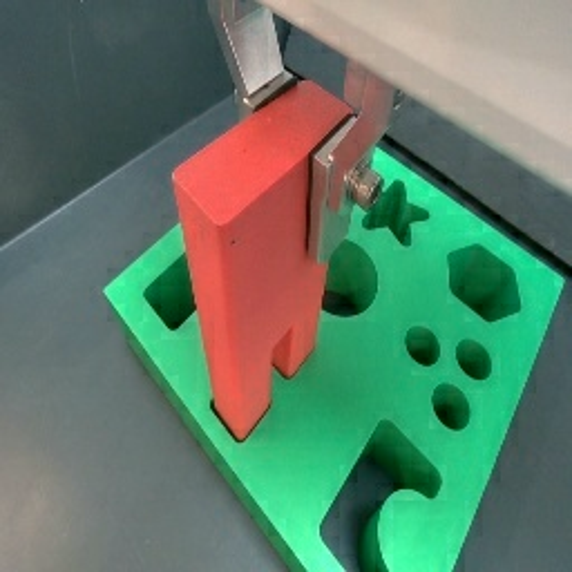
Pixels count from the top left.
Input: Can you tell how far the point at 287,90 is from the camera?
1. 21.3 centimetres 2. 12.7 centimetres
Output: 2. 12.7 centimetres
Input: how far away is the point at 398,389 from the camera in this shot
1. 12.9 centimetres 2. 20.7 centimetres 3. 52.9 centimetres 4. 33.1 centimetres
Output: 2. 20.7 centimetres
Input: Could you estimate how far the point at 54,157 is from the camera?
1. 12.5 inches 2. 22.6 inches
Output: 1. 12.5 inches
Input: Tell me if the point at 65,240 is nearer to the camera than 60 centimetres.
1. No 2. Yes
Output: 2. Yes
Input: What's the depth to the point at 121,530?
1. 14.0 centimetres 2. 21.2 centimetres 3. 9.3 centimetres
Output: 2. 21.2 centimetres
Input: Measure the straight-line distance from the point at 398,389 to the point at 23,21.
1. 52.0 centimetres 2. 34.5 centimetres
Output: 2. 34.5 centimetres
